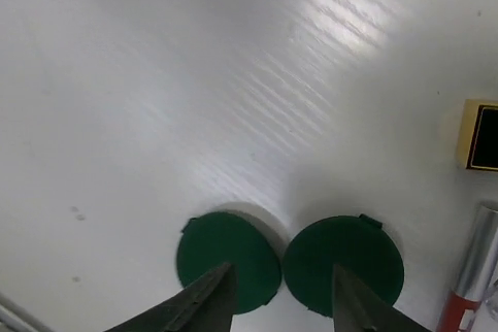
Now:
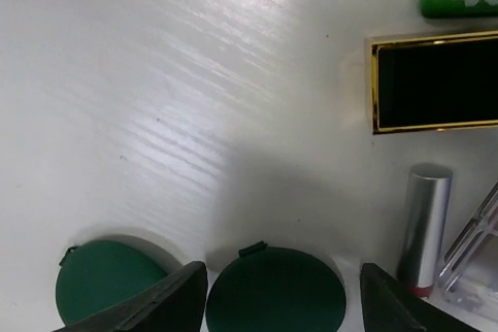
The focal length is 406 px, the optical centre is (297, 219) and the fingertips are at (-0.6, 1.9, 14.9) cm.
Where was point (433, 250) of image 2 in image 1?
[486, 272]
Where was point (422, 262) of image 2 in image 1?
[475, 280]
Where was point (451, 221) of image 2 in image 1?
out of view
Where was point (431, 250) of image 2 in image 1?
[485, 271]
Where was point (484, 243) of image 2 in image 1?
out of view
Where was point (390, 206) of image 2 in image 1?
[459, 229]
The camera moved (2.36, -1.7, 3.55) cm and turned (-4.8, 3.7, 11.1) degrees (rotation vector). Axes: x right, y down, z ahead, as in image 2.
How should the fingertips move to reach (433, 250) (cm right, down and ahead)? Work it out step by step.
Match in image 1: (486, 272)
Lens distortion: small
With the camera's turn undone = (486, 272) rotated by (4.8, -3.7, -11.1) degrees = (458, 203)
Parallax in y = 203 - 250 = -47 px
Pixels from centre = 203 - 219 = -16 px
Depth = (focal length * move down - pixels from centre * move ahead) / parallax = (406 * (-1.7) - (-16) * 3.55) / (-47) = (-690.2 - (-56.8)) / (-47) = -633.4 / (-47) = 13.5 cm
Right of the camera = (x - centre x) * depth / focal length = (433 - 297) * 13.5 / 406 = 4.5 cm
Down from the camera = (y - centre y) * depth / focal length = (250 - 219) * 13.5 / 406 = 1.0 cm
From the fingertips = (right, down, depth) - fingertips = (4.5, 1.0, 13.5) - (-0.6, 1.9, 14.9) = (5.1, -0.9, -1.4) cm
Would closing now pinch that exact spot? no
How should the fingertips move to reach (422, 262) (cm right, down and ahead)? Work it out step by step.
Match in image 1: (475, 280)
Lens distortion: small
With the camera's turn undone = (475, 280) rotated by (4.8, -3.7, -11.1) degrees = (449, 213)
Parallax in y = 213 - 262 = -49 px
Pixels from centre = 213 - 219 = -6 px
Depth = (focal length * move down - pixels from centre * move ahead) / parallax = (406 * (-1.7) - (-6) * 3.55) / (-49) = (-690.2 - (-21.3)) / (-49) = -668.9 / (-49) = 13.7 cm
Right of the camera = (x - centre x) * depth / focal length = (422 - 297) * 13.7 / 406 = 4.2 cm
Down from the camera = (y - centre y) * depth / focal length = (262 - 219) * 13.7 / 406 = 1.5 cm
From the fingertips = (right, down, depth) - fingertips = (4.2, 1.5, 13.7) - (-0.6, 1.9, 14.9) = (4.8, -0.4, -1.2) cm
Would closing now pinch that exact spot? maybe
